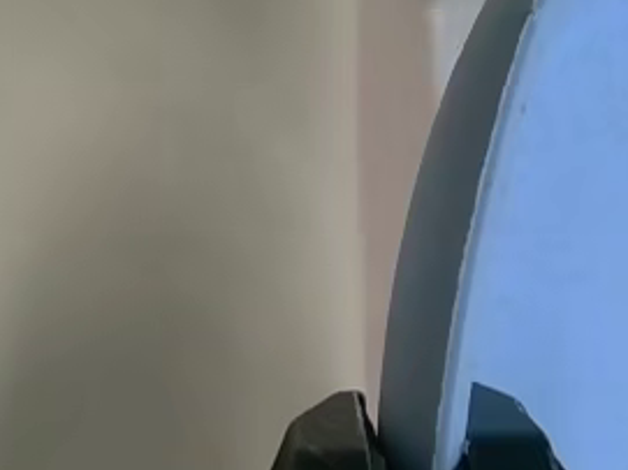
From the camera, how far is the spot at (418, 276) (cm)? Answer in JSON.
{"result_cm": 8.0}
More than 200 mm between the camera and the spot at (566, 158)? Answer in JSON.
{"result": false}
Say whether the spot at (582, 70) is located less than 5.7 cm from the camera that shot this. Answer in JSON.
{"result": false}
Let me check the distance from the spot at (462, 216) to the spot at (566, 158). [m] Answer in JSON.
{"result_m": 0.054}
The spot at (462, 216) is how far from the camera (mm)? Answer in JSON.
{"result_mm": 78}
